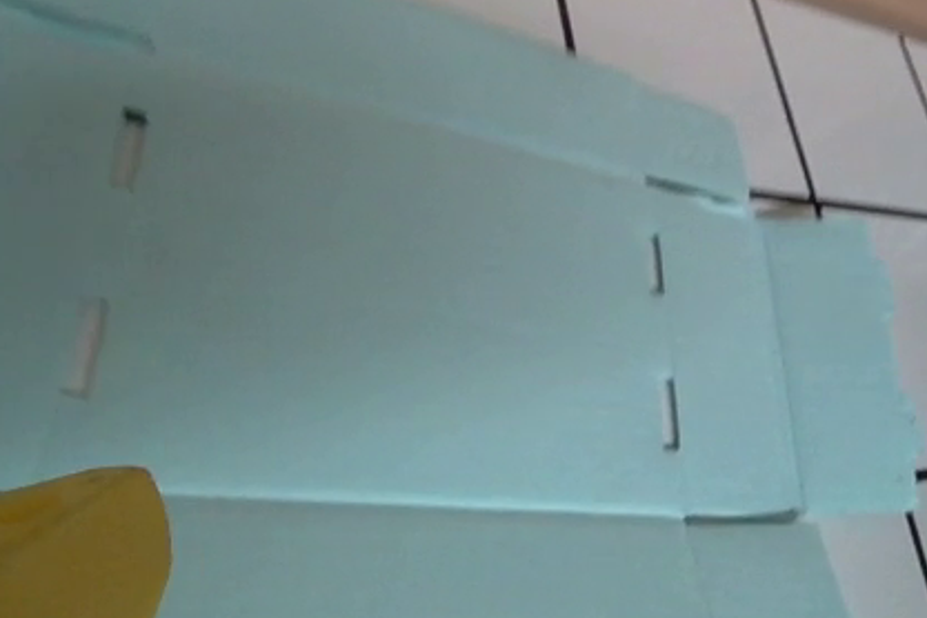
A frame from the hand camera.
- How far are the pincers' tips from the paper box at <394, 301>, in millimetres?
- 131 mm.
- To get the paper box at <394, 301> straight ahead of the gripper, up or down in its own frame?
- Down.
